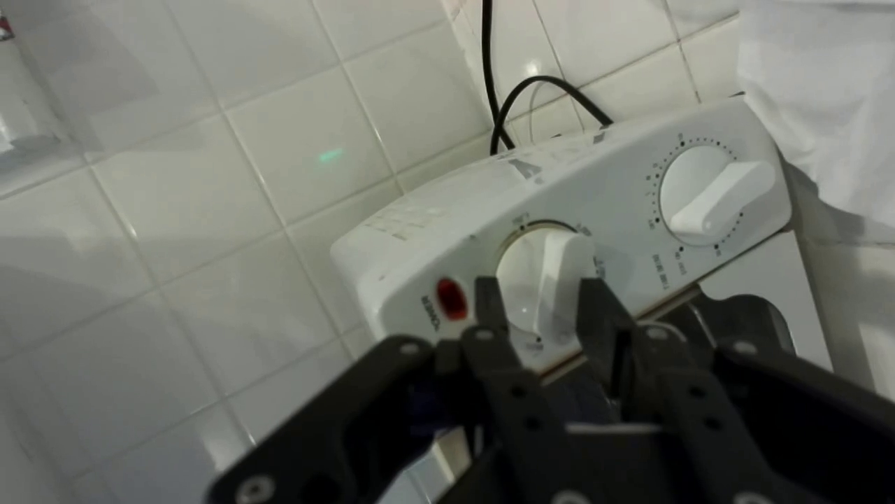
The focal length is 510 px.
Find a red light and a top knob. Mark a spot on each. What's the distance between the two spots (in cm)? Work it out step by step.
Red light: pixel (452, 299), depth ≈ 18.0 cm
Top knob: pixel (713, 184), depth ≈ 19.6 cm
Difference across the image ≈ 10.9 cm
Depth difference = 19.6 − 18.0 = 1.6 cm
Total distance = √(difference across the image² + depth difference²) = √(10.9² + 1.6²) = 11.0 cm
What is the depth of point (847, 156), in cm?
17.8
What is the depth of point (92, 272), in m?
0.425
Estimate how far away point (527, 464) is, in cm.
7.6
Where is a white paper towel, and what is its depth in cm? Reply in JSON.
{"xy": [815, 71], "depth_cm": 18.9}
